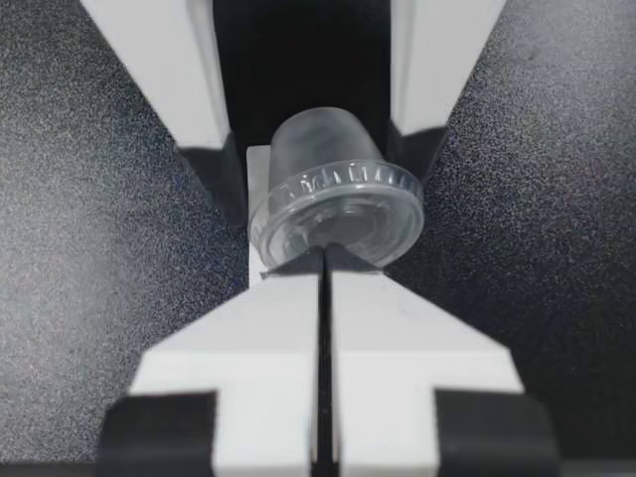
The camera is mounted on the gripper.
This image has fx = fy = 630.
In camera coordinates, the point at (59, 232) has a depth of 18.7 centimetres.
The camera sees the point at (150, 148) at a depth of 19.1 centimetres.
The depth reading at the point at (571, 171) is 18.7 centimetres.
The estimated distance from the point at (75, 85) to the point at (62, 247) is 5.1 centimetres.
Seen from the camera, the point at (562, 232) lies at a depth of 18.3 centimetres.
